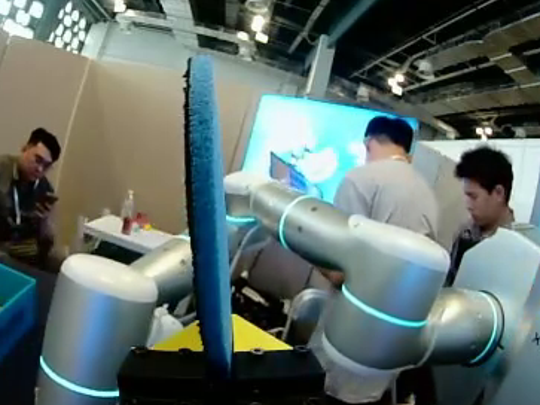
> Can you tell how far pixel (x=131, y=81) is from the camera? Measure in m. Digits only.
2.24
> Where along the depth axis is pixel (x=240, y=43), counting from the camera? Measure in m. Digits only.
6.62
> Is pixel (x=165, y=216) farther from the camera than pixel (x=250, y=292), or is it the other way around?
pixel (x=165, y=216)
> Camera distance of pixel (x=281, y=145)? Measure in m. Digits only.
1.98
> Work out which of pixel (x=302, y=107) and pixel (x=249, y=116) is closer to the camera.
pixel (x=302, y=107)
> If you measured straight from pixel (x=240, y=43) to pixel (x=281, y=145) with a ruler, what would you get? Measure in m. Digits only.
5.74
> Pixel (x=250, y=292) and pixel (x=249, y=116): distance? Measure in m. Digits only.
1.26
